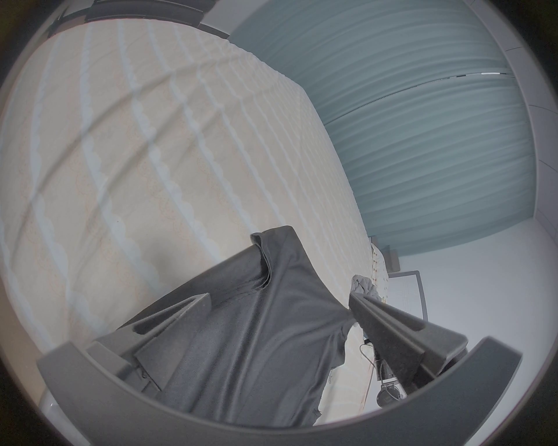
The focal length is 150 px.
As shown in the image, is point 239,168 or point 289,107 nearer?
point 239,168

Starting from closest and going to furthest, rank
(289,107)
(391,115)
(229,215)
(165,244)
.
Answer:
(165,244)
(229,215)
(289,107)
(391,115)

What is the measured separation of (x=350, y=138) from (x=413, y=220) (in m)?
1.07

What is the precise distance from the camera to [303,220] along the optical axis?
1.232 ft

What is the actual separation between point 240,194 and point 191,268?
5.26 inches

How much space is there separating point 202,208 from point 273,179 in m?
0.18

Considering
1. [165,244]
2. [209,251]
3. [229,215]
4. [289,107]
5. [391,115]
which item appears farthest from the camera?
[391,115]

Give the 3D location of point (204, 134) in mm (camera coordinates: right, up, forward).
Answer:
(-116, 139, 201)

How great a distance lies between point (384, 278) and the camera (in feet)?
3.36

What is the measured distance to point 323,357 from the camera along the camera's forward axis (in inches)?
11.99

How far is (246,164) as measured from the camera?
26.0cm

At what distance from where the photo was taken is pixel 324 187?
0.56 metres

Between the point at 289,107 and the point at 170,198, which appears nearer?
the point at 170,198

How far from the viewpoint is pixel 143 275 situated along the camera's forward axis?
113mm

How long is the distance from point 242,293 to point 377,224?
5.665 ft

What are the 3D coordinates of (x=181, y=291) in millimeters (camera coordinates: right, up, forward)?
(-102, -72, 134)

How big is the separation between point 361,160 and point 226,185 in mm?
1449

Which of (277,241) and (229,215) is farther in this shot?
(277,241)

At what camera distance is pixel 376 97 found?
0.90 metres

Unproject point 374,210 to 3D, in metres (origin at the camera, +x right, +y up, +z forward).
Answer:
(1.009, 0.128, 1.426)

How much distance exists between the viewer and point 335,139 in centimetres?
126.4

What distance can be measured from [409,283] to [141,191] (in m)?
1.88

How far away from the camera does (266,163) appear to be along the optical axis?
307 mm
